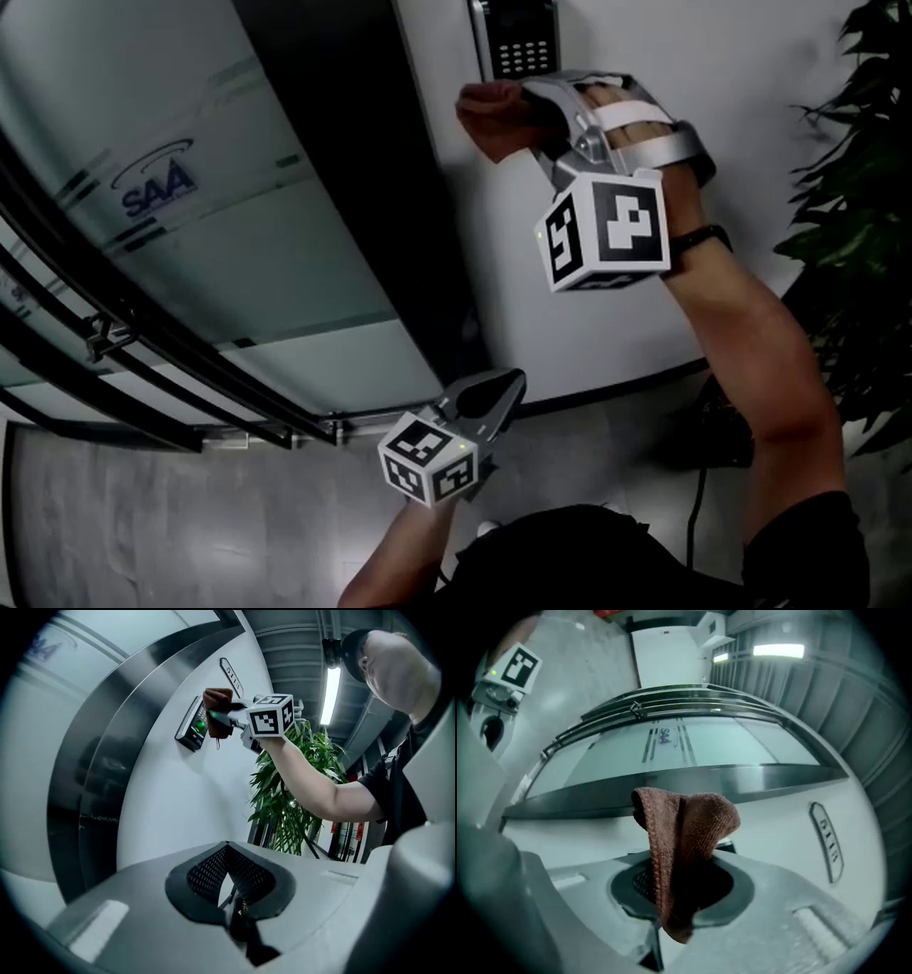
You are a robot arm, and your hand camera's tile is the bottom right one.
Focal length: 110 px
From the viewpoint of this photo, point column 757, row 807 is 23.6 centimeters away.
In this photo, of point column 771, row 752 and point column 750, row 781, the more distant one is point column 771, row 752.
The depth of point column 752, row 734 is 59.2 centimeters.
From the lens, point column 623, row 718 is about 74.0 centimeters away.
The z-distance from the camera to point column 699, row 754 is 45.4 centimeters.
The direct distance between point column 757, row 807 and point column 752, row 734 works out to 60.3 centimeters.
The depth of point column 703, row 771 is 25.7 centimeters.
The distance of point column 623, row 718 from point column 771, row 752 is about 110.7 centimeters.
